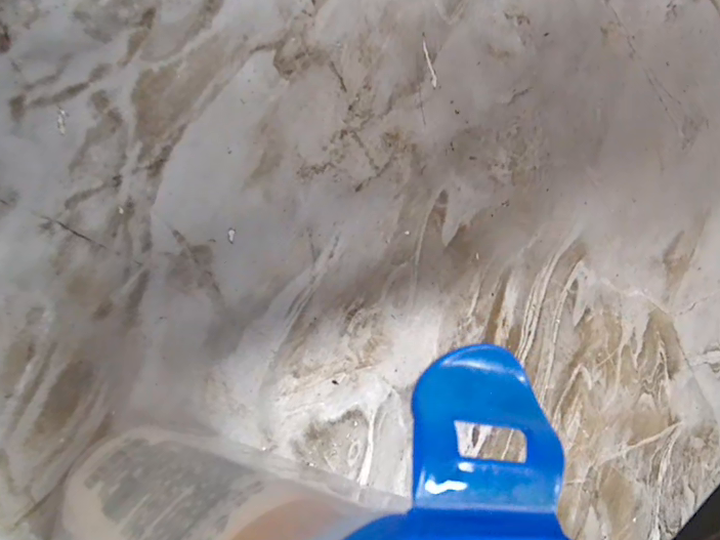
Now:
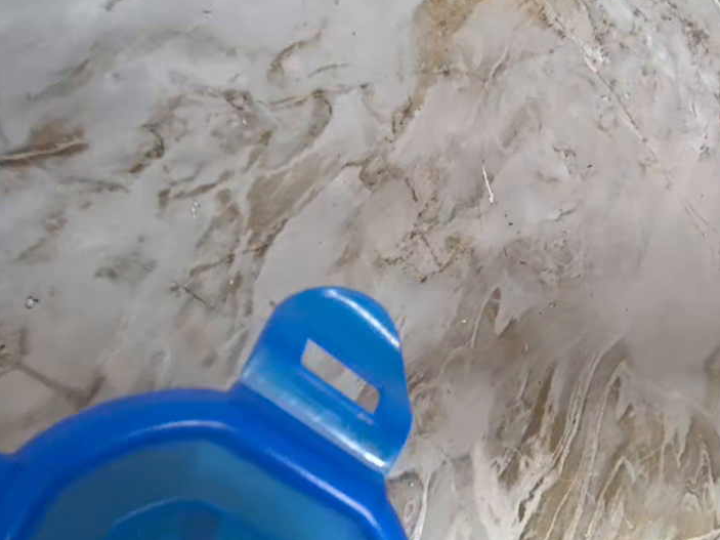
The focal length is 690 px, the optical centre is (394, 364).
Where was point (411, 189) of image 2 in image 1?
[338, 75]
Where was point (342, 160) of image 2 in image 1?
[250, 42]
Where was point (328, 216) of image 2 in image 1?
[237, 117]
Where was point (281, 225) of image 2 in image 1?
[178, 133]
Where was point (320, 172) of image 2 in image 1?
[223, 60]
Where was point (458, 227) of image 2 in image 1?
[396, 121]
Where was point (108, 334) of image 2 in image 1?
out of view
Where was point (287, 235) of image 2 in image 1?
[187, 145]
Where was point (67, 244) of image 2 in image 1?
out of view
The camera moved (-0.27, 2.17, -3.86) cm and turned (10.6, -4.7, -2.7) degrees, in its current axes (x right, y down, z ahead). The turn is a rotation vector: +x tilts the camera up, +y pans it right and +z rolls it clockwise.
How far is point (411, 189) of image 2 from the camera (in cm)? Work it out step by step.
Match in image 1: (338, 75)
Lens distortion: small, but non-square pixels can throw off triangulation
Depth ≈ 30.8 cm
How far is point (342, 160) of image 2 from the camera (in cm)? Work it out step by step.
Match in image 1: (250, 42)
Lens distortion: small, but non-square pixels can throw off triangulation
Depth ≈ 29.0 cm
